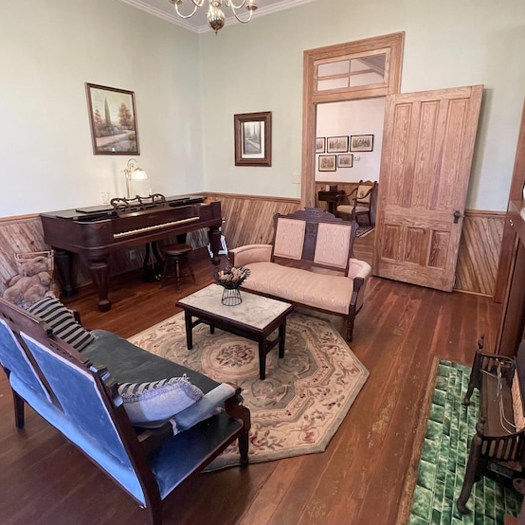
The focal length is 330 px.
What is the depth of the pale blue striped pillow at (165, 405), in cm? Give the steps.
Edge pixels: (122, 405), (203, 394)
Physical size ≈ 27.8 cm
Apparent size = √((203 − 122)² + (405 − 394)²) = 82 px
Distance from the camera = focal length × physical size / apparent size = 330 × 27.8 / 82 = 111.9 cm
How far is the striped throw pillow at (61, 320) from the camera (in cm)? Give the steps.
Edge pixels: (38, 300), (88, 346)
Physical size ≈ 35.2 cm
Apparent size = √((88 − 38)² + (346 − 300)²) = 68 px
Distance from the camera = focal length × physical size / apparent size = 330 × 35.2 / 68 = 170.8 cm
